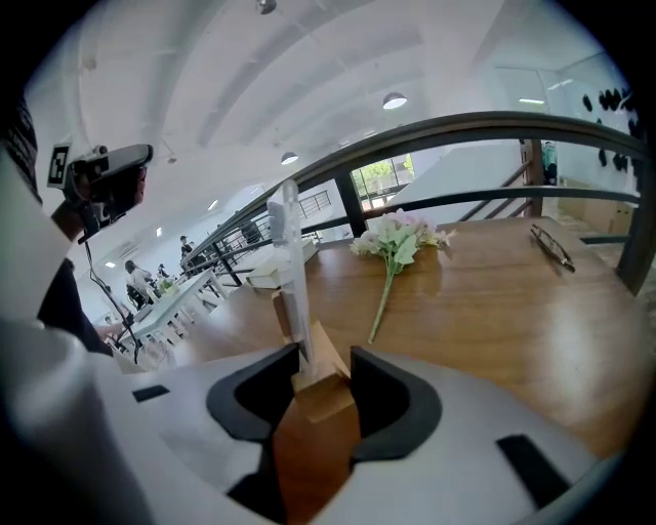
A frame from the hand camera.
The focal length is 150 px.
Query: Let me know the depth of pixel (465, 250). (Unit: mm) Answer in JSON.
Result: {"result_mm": 239}
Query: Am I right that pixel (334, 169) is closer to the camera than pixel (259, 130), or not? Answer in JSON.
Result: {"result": true}
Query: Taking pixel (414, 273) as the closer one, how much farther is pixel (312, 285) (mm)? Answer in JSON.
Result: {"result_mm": 101}
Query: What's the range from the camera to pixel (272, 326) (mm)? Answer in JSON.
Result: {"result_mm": 282}
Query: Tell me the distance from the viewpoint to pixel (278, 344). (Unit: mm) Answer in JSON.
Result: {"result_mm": 238}
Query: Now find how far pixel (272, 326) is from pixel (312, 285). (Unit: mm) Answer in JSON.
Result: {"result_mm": 126}
